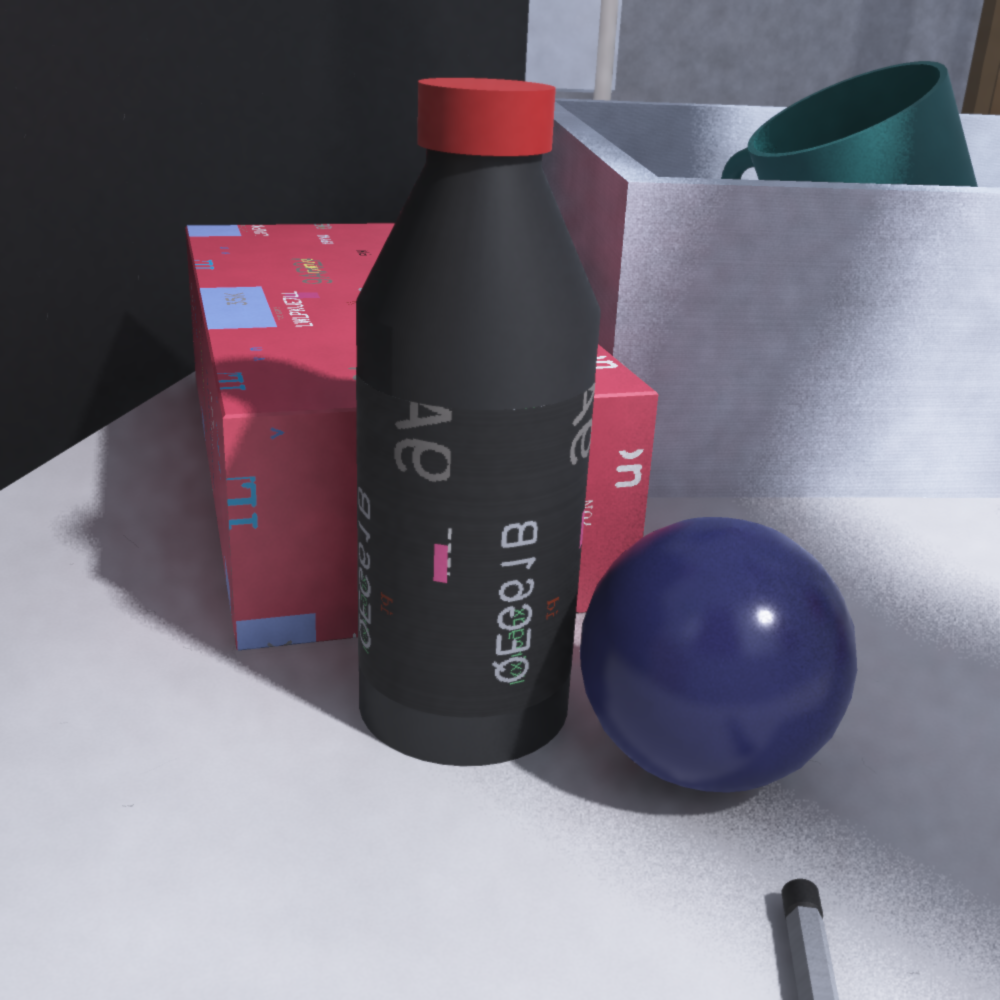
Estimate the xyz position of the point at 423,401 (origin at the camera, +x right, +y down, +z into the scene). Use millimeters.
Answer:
(-17, -22, 252)

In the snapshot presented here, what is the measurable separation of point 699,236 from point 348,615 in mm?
185

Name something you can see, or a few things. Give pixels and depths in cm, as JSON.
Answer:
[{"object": "ball", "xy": [718, 654], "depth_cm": 24.9}]

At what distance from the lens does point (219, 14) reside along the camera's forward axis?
25.14 inches

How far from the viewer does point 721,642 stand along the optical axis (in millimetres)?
249

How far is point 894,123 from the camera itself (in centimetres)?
47.1

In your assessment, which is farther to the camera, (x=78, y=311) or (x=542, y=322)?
(x=78, y=311)

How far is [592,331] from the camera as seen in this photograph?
26.0cm

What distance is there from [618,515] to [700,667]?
0.349 ft

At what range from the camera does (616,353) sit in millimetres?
422

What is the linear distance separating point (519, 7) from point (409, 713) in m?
1.19

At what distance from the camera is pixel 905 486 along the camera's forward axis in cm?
45.7

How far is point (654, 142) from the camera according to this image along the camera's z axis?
0.67 meters

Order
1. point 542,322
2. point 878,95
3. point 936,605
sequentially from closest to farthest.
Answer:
point 542,322 → point 936,605 → point 878,95

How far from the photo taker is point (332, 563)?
1.084 feet

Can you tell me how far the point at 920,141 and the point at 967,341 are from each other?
0.10m

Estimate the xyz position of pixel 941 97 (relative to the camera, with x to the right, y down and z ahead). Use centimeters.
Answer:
(18.5, -16.9, 47.9)

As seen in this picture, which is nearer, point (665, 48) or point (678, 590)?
point (678, 590)
